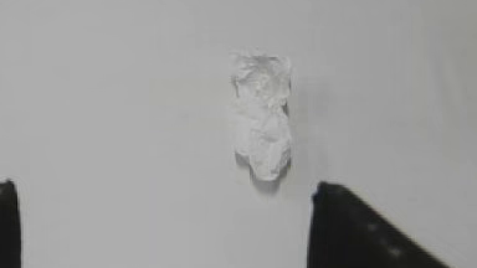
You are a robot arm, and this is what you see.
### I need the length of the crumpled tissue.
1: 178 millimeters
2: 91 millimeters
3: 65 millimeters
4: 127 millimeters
2: 91 millimeters

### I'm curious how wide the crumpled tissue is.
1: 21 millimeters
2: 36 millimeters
2: 36 millimeters

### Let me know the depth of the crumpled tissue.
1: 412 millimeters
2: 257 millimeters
1: 412 millimeters

